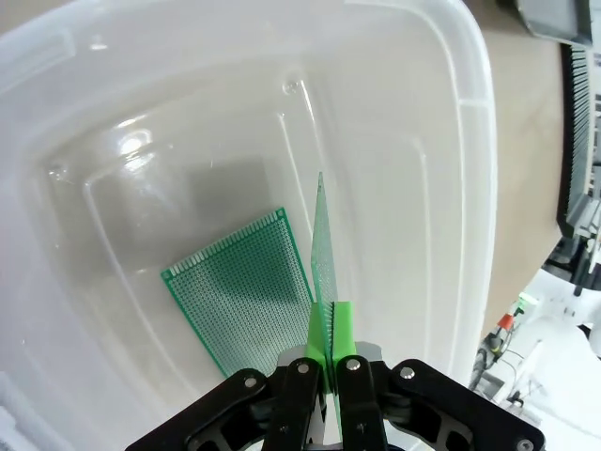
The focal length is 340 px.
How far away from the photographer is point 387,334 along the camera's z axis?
26.8 centimetres

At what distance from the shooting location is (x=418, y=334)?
9.15 inches

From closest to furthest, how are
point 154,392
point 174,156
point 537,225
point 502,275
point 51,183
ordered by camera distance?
1. point 51,183
2. point 174,156
3. point 154,392
4. point 502,275
5. point 537,225

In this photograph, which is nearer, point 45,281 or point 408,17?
point 408,17

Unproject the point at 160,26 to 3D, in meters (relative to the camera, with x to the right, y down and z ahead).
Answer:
(-0.070, -0.101, 0.137)

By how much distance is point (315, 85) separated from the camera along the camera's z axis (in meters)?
0.19

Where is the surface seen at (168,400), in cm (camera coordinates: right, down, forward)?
(-9.0, 11.5, 19.9)

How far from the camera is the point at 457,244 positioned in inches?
6.76

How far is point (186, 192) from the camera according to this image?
0.17m

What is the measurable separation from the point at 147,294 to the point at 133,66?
0.394 ft

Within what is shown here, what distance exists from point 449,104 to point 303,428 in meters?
0.14

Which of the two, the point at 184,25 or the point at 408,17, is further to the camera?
the point at 184,25

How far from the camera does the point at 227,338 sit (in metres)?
0.21

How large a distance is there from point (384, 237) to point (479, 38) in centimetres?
13.7

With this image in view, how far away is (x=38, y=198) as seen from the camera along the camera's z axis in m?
0.13

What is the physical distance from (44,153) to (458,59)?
0.620 feet

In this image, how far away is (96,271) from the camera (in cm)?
15.4

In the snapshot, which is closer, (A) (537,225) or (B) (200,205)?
(B) (200,205)

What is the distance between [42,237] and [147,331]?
0.08 m

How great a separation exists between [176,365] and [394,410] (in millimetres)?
150

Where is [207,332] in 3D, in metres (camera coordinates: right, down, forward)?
(-0.059, 0.064, 0.201)

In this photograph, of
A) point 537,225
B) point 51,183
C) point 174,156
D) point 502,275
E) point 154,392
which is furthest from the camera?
point 537,225

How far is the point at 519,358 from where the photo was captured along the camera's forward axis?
1112 mm
